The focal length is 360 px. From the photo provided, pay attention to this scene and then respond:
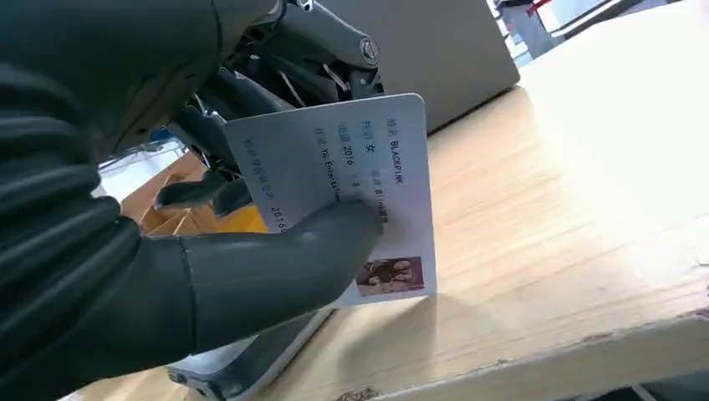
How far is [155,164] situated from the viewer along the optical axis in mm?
714

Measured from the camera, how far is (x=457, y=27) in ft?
1.330

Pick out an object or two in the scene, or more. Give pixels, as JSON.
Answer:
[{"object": "white card", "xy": [343, 192]}]

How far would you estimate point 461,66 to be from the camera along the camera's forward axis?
1.398 ft

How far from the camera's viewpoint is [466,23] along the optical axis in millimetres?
403

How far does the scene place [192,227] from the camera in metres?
0.264

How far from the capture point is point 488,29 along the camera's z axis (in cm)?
40.5

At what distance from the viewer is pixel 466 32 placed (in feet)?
1.337

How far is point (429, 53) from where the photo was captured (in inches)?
16.57
